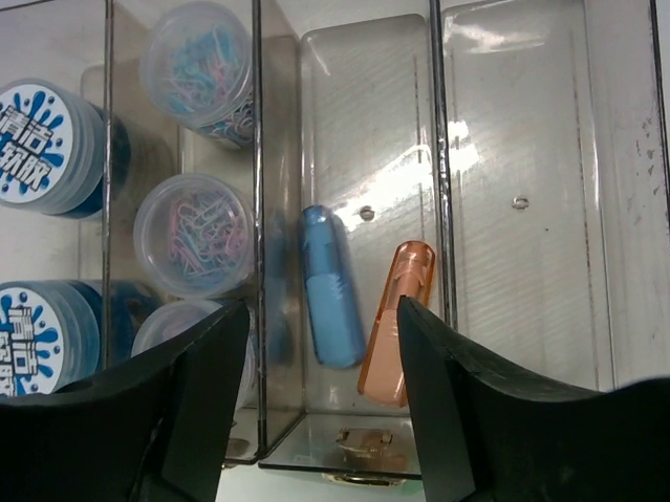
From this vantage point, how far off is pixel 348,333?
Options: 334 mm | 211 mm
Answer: 211 mm
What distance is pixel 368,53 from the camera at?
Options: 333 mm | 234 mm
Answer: 234 mm
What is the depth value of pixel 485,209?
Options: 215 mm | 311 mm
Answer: 215 mm
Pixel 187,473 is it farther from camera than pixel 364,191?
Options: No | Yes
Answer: No
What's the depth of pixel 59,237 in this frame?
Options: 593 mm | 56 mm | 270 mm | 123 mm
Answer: 270 mm
